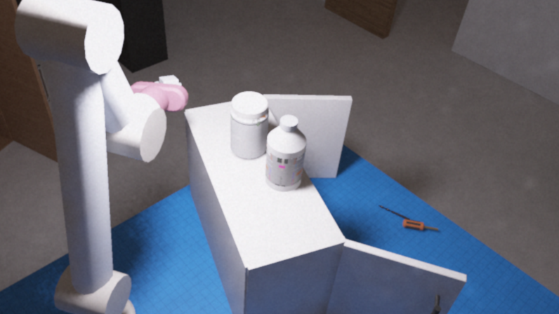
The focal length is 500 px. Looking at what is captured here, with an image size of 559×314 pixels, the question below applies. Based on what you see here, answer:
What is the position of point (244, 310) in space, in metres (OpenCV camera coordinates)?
(-0.062, 0.277, 0.894)

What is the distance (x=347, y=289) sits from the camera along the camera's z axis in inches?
36.35

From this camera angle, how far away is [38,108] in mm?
1933

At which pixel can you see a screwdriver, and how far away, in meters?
(416, 225), 1.202 meters

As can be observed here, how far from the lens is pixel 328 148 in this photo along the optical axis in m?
1.24

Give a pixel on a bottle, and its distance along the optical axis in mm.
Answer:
(285, 155), 856 mm

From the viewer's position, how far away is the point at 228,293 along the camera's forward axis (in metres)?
1.01

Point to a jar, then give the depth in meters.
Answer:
(248, 125), 0.910 meters

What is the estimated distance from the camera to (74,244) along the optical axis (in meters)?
0.79

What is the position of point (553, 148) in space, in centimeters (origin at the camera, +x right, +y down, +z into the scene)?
(134.2, -3.9, 243.1)

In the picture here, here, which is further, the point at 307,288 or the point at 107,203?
the point at 307,288

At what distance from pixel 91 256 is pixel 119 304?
0.14m

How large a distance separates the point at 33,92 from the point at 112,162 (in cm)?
43.8

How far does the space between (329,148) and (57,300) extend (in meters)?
0.69

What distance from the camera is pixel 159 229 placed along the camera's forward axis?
1.16m

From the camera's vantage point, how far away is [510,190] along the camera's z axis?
7.231 feet

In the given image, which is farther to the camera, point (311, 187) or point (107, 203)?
point (311, 187)

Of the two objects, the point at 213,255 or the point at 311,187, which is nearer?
the point at 311,187

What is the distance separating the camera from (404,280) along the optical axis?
33.63 inches

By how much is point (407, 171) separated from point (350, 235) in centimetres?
114.0
